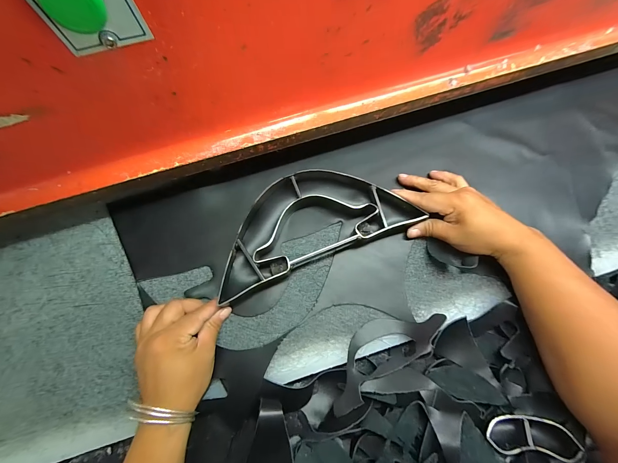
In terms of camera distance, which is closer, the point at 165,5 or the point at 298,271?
the point at 165,5

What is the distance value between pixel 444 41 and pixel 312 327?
0.369m

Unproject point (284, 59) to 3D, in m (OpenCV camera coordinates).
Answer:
(-0.024, -0.170, 0.260)

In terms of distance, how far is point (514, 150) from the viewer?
399mm

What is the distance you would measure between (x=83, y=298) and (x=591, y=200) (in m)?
0.688

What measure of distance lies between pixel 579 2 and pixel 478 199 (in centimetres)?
26.8

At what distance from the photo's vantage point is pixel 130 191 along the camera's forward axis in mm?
345

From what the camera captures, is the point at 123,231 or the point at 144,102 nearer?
the point at 144,102

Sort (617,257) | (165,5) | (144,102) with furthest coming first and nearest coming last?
1. (617,257)
2. (144,102)
3. (165,5)

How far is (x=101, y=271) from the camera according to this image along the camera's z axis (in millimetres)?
343

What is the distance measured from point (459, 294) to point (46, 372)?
1.633 feet

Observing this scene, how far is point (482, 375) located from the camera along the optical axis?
1.016 feet

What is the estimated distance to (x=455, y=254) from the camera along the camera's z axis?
1.114ft

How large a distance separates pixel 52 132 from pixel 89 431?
0.318 meters

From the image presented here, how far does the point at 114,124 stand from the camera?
0.910 feet

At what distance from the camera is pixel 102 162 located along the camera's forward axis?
12.16 inches

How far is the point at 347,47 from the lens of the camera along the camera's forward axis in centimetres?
27.3

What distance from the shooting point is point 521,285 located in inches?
11.52

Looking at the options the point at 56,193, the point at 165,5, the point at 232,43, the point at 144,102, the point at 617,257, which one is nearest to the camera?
the point at 165,5

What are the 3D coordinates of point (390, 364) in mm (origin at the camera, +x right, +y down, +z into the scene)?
(94, 152, 302)

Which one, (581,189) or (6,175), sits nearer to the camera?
(6,175)

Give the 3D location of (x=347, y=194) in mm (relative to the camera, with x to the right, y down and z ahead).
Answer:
(54, -52, 367)

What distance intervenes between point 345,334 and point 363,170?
23.2cm
